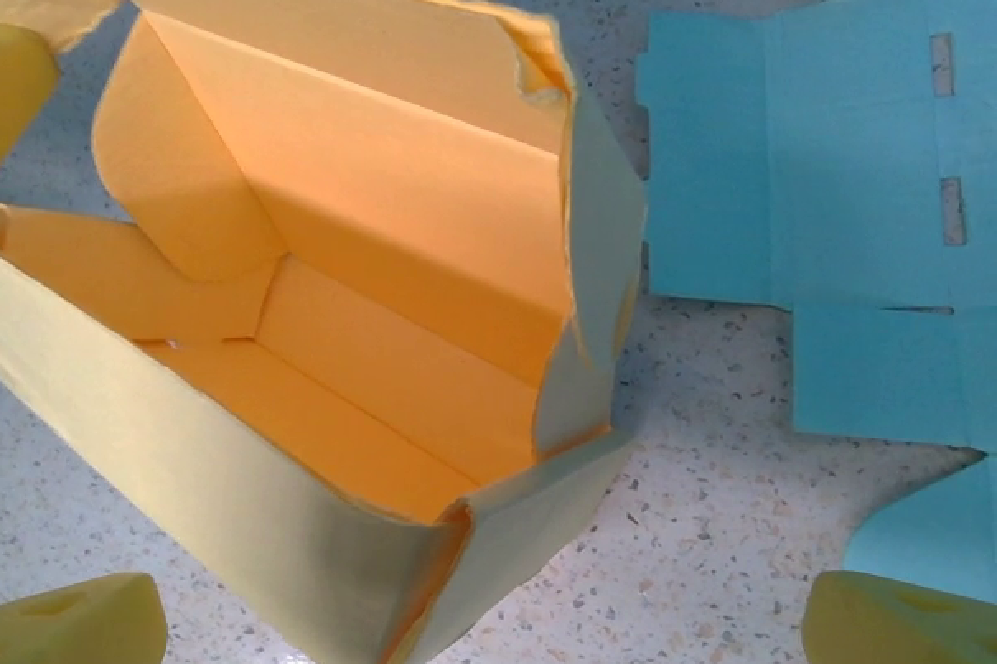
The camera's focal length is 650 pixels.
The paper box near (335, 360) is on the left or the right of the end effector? left
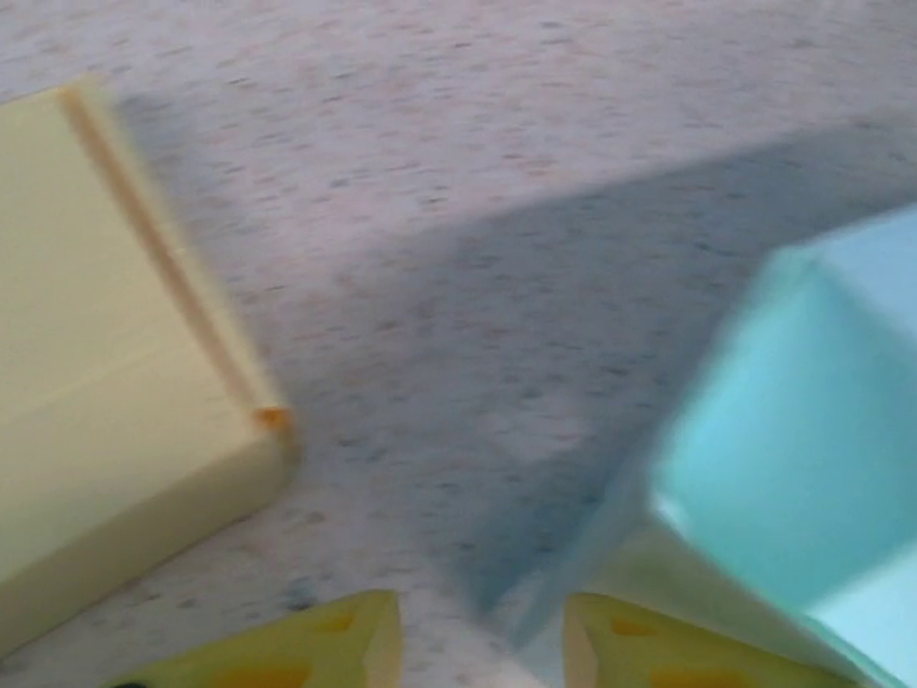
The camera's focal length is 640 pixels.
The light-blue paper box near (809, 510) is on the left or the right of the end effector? right
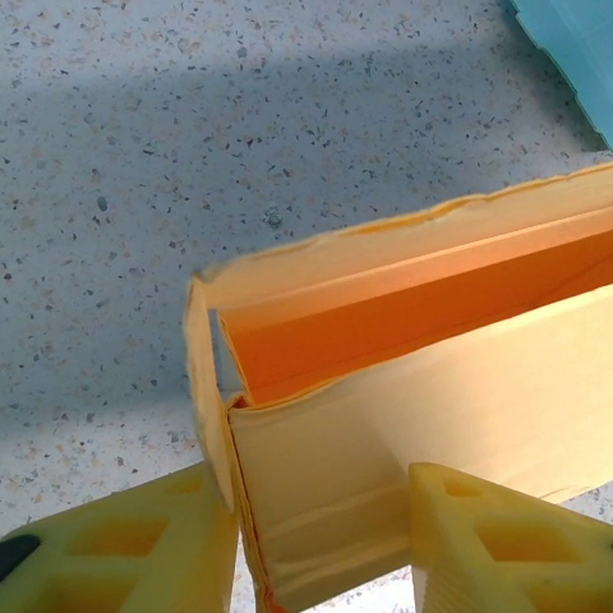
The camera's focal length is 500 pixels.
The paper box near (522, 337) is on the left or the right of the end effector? right
